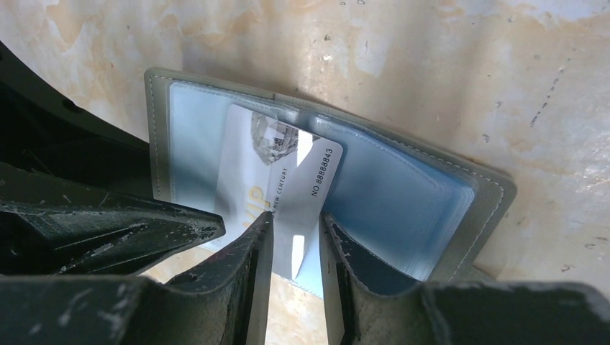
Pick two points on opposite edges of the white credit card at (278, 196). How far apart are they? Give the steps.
Physical span: about 5.2 cm
Opposite edges: (219, 177), (320, 210)
Span in the image = sqrt((320 - 219)^2 + (210 - 177)^2) = 106 px
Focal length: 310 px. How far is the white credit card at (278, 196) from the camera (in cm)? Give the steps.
Distance from the camera = focal length * physical span / span in the image = 310 * 5.2 / 106 = 15.2 cm
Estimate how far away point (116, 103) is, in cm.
21.4
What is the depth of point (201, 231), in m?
0.152
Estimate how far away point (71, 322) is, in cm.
3.0
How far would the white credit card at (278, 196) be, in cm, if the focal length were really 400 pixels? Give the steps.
Distance from the camera = focal length * physical span / span in the image = 400 * 5.2 / 106 = 19.6 cm
